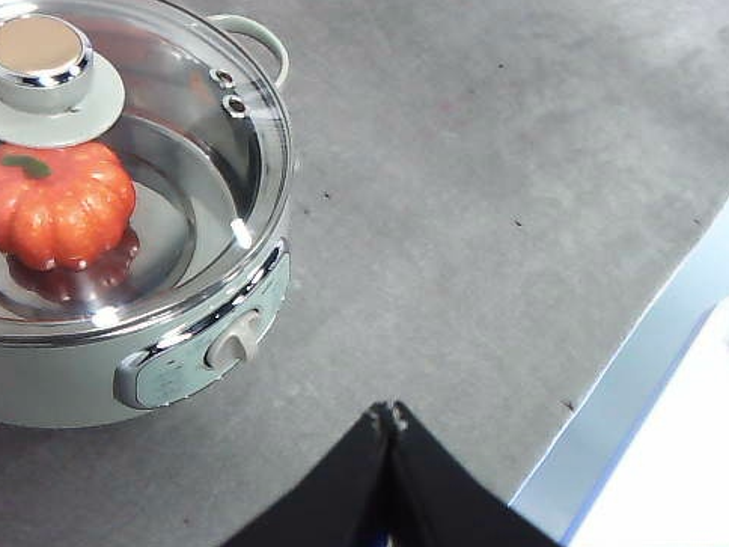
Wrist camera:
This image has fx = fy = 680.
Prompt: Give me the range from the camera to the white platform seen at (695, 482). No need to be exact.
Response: approximately 48 cm

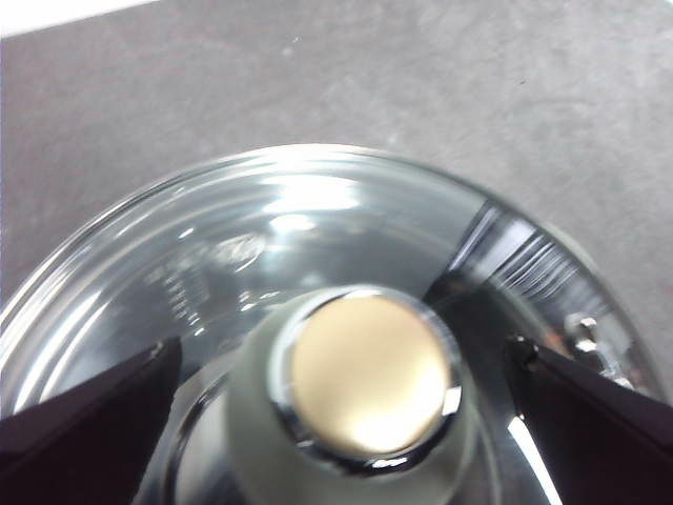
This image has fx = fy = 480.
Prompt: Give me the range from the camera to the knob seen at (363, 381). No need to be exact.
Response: approximately 12 cm

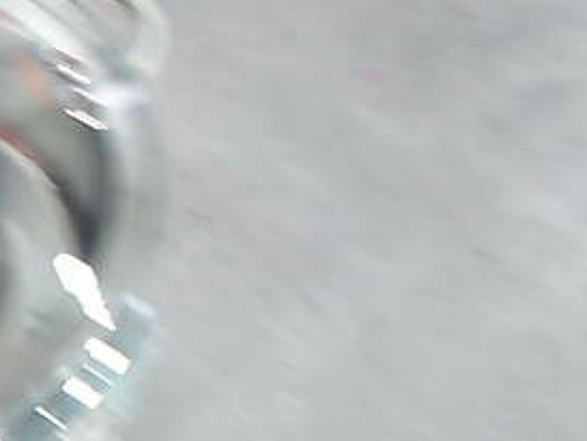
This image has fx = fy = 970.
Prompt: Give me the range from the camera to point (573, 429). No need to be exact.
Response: approximately 52 cm

